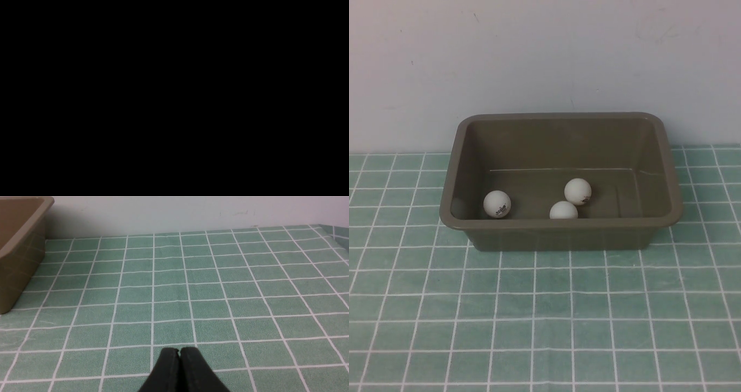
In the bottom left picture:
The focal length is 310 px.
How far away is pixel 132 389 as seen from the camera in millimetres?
298

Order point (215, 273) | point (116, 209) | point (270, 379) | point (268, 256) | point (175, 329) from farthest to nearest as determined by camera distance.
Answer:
point (116, 209) → point (268, 256) → point (215, 273) → point (175, 329) → point (270, 379)

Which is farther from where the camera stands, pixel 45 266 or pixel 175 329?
pixel 45 266

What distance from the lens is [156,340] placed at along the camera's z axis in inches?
13.82

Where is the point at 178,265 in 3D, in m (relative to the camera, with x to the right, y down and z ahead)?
(0.005, -0.044, 0.485)

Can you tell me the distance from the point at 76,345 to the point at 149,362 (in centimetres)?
8.6

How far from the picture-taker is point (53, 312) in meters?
0.396

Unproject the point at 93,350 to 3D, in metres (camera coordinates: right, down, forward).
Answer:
(-0.088, 0.061, 0.341)

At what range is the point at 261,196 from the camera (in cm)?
55.9

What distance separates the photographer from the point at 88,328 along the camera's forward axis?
369 mm

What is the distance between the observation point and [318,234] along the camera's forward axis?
562 mm

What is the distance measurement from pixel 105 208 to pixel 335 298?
38.9 centimetres

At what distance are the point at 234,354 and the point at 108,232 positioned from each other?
355mm

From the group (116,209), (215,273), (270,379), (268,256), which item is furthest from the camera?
(116,209)

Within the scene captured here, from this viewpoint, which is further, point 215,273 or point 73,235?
point 73,235

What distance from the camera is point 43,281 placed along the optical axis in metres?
0.458

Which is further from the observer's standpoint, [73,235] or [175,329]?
[73,235]

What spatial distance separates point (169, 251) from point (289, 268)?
18.9 centimetres

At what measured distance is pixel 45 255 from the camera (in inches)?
20.55

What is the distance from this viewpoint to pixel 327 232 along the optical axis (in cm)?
58.8

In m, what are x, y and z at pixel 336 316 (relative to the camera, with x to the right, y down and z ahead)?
(0.191, 0.026, 0.377)

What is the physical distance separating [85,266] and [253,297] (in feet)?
0.842

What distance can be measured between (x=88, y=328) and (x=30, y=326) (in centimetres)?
7.0
